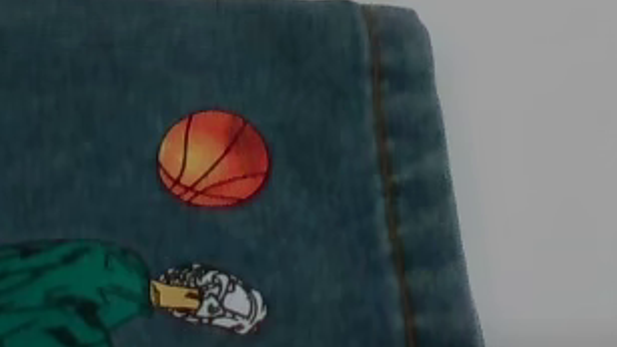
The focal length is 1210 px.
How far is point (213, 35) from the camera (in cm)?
31.3
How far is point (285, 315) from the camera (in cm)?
26.8
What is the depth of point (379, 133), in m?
0.294
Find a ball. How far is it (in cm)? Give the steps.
Pixel: (215, 159)
Edges: (159, 159), (269, 159)
Size in pixels = 269 - 159 = 110 px
Physical size ~ 2.7 cm
Depth = focal length * physical size / size in pixels = 1210 * 2.7 / 110 = 29.7 cm
